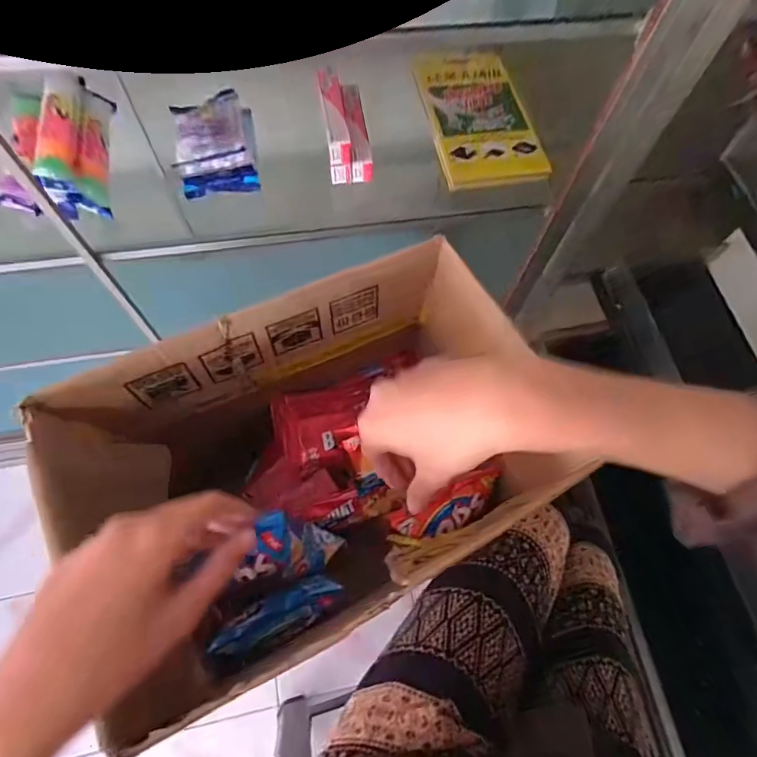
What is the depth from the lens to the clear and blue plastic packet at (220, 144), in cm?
59.8
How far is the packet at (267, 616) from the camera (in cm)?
42.2
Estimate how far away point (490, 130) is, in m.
0.648
